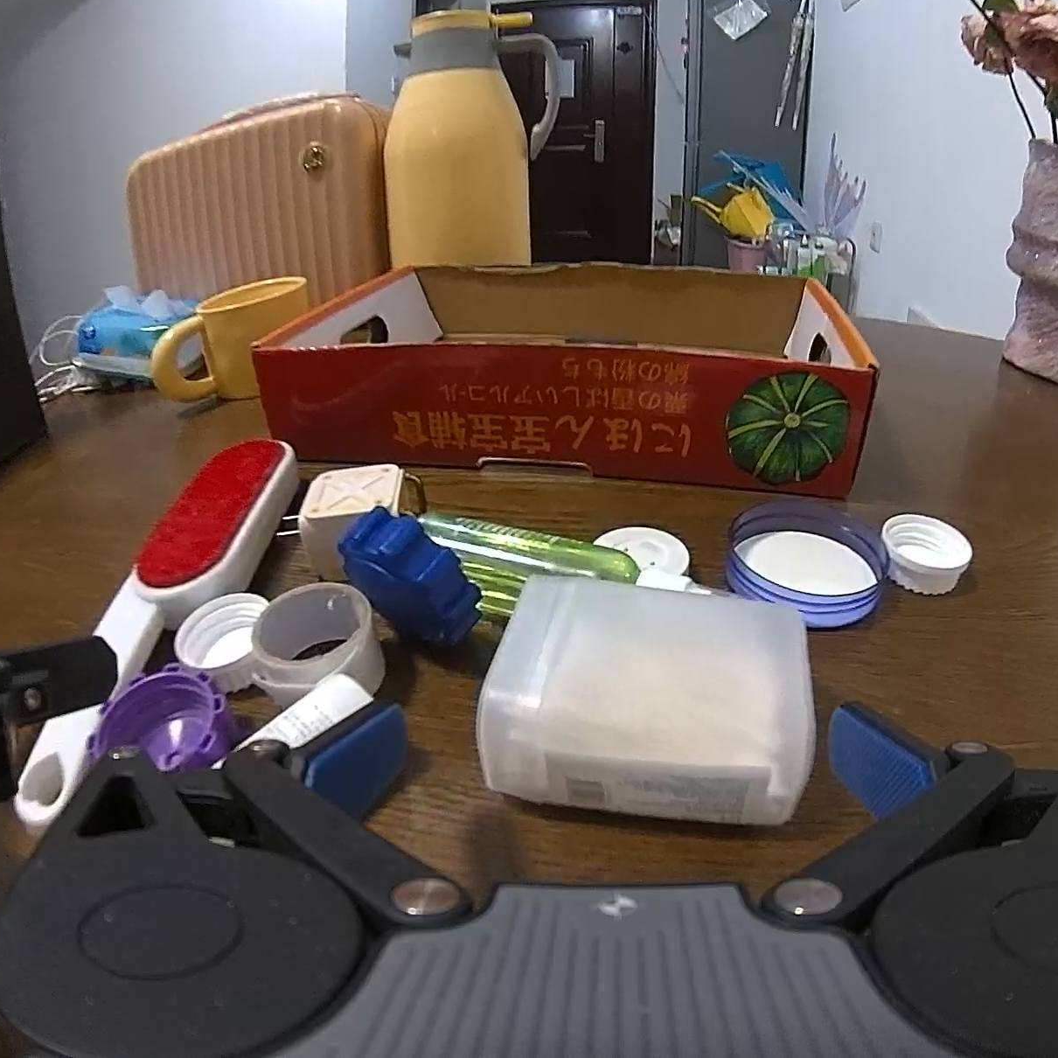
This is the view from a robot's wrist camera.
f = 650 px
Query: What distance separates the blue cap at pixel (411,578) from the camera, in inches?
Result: 7.5 in, roughly.
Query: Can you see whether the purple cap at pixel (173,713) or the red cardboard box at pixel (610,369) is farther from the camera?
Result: The red cardboard box is further away.
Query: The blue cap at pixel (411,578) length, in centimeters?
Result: That's around 5.1 cm.
